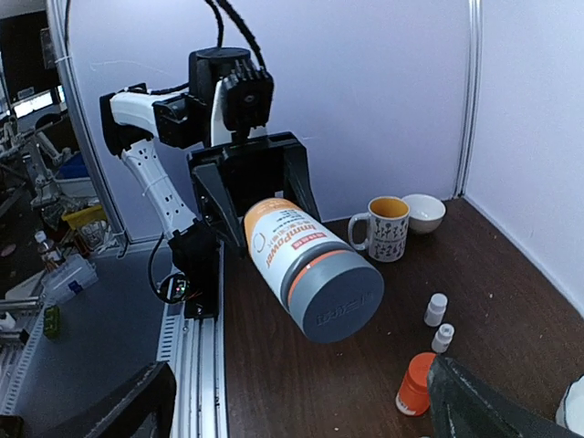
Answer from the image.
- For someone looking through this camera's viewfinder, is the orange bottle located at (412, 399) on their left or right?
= right
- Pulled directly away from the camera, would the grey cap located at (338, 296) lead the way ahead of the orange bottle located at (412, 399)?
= no
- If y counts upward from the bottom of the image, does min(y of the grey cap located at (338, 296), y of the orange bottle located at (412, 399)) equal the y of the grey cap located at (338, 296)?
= no
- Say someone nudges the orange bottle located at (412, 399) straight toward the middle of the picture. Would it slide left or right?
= left
